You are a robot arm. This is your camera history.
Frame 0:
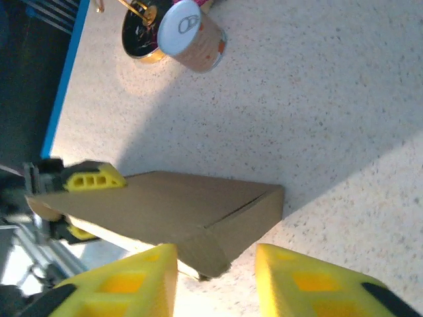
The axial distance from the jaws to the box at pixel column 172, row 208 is 0.115 meters.
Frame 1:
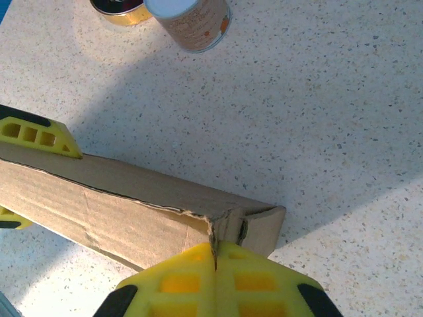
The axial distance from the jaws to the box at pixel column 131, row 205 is 0.024 meters.
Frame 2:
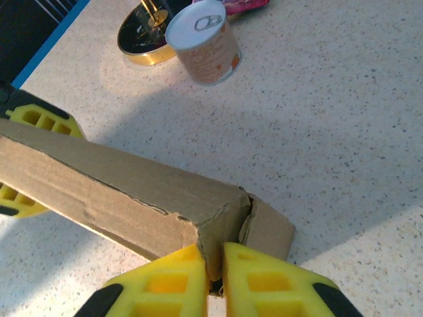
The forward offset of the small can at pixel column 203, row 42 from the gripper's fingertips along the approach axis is 0.233 meters.
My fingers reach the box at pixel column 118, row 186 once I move 0.041 meters to the left, 0.014 meters up and 0.025 meters forward.
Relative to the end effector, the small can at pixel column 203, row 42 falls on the left.
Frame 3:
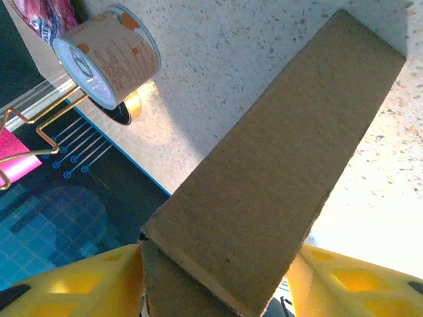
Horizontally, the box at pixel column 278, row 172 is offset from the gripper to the right.
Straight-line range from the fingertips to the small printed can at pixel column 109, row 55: 0.197 meters.
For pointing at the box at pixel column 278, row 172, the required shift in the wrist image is up.
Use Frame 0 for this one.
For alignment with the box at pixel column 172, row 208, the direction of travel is left.
